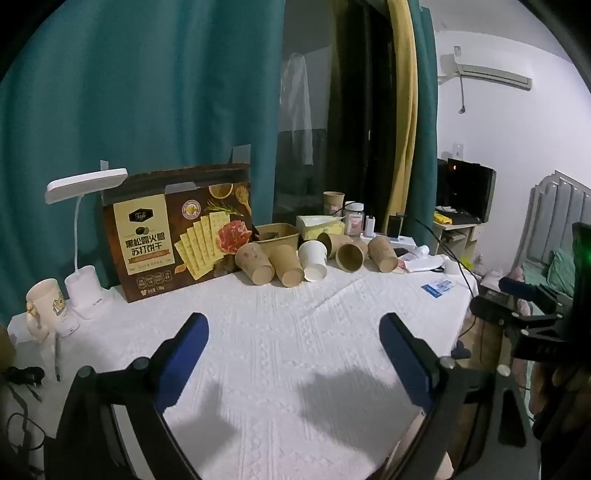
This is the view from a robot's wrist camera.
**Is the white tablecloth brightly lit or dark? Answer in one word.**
Bright

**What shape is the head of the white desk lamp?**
A long, flat bar

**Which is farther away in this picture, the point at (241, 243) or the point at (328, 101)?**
The point at (328, 101) is further.

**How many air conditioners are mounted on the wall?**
One

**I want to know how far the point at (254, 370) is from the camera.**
Close to 29.1 centimetres.

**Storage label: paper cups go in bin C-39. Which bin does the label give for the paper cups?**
Bin C-39

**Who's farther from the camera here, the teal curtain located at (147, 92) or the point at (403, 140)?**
Farther: the point at (403, 140)

